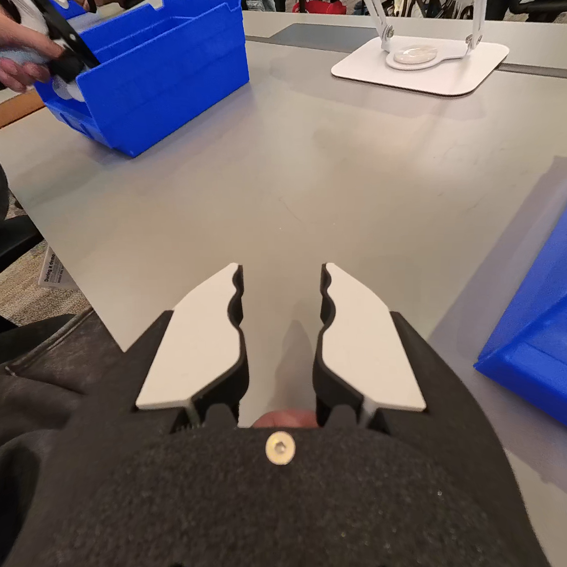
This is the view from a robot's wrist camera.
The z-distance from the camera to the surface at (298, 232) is 0.240 m.
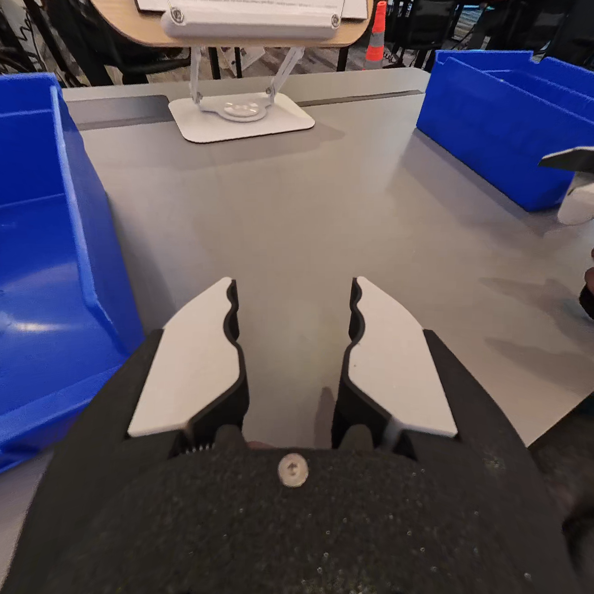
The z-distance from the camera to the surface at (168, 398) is 0.067 m.
